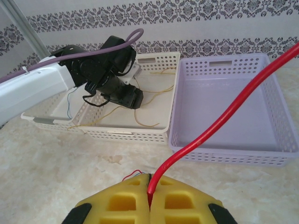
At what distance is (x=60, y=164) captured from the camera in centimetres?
52.7

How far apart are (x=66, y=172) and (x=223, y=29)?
628mm

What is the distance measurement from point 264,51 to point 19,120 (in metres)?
0.904

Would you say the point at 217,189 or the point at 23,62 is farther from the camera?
the point at 23,62

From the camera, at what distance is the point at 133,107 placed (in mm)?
525

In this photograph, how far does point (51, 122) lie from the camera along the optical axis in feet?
1.758

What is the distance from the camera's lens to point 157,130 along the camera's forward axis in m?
0.434

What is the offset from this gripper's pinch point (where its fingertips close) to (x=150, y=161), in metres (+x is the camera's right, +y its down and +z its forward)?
(0.001, 0.088, 0.383)

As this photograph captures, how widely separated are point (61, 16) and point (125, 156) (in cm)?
60.4

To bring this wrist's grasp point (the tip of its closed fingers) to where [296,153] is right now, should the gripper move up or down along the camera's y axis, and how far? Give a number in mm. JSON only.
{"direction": "down", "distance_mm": 37}

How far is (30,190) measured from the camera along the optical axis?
0.493 m

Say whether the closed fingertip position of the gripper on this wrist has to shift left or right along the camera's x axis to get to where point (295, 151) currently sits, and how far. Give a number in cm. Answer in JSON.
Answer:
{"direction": "right", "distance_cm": 27.9}

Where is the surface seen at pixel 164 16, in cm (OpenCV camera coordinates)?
(4.9, -31.7, 59.1)

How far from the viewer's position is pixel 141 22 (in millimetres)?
631

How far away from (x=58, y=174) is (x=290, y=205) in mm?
551

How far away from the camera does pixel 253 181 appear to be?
39.4 cm

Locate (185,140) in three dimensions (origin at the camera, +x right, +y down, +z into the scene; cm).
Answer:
(9.6, 7.0, 49.2)

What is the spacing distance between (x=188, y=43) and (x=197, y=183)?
1.513 feet

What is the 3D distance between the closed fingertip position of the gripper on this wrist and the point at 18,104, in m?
0.308

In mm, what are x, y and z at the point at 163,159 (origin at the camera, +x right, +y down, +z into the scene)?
(36, 116, 473)

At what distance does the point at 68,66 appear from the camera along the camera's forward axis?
0.325 metres

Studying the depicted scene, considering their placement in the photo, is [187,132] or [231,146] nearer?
[231,146]

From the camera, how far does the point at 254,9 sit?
50.0 centimetres

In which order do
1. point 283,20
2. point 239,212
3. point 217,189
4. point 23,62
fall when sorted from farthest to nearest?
1. point 23,62
2. point 283,20
3. point 217,189
4. point 239,212

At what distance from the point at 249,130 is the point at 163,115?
9.38 inches

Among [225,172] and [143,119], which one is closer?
[225,172]

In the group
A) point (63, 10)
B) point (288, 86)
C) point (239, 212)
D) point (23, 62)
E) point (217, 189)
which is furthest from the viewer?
point (23, 62)
